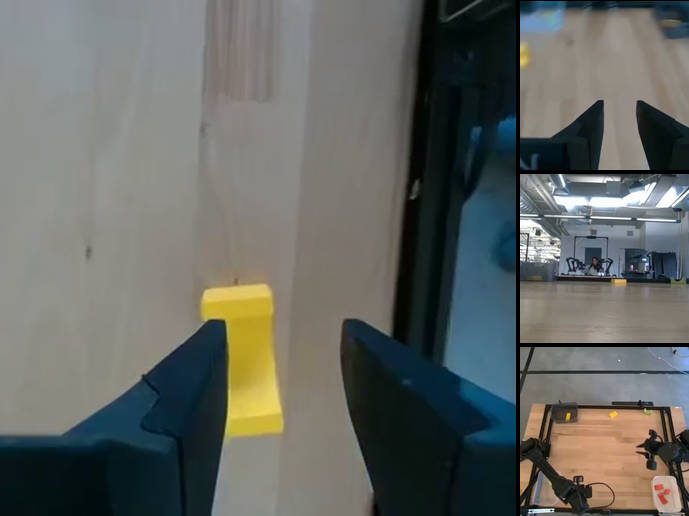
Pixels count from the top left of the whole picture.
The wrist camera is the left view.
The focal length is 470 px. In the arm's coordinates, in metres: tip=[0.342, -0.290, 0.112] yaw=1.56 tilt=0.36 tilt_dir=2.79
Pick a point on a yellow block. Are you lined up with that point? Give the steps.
Yellow block: at (246, 323)
Spot straight below the gripper: (232, 304)
Error right in the picture ≈ 0.007 m
Error up in the picture ≈ -0.009 m
Picture right, in the arm's axes = (cos(yaw), sin(yaw)) = (cos(1.56), sin(1.56)) = (0.011, 1.000)
Picture up, in the arm's axes = (-sin(yaw), cos(yaw)) = (-1.000, 0.011)
Move = error right × picture right + error up × picture up = 0.007 × (0.011, 1.000) + (-0.009) × (-1.000, 0.011) = (0.009, 0.007) m
Target = tip + move = (0.342, -0.290) + (0.009, 0.007) = (0.351, -0.283) m
Distance to move = √(0.009² + 0.007²) = 0.011 m
Lined up (within 0.02 m)? 0.011 < 0.02, so yes
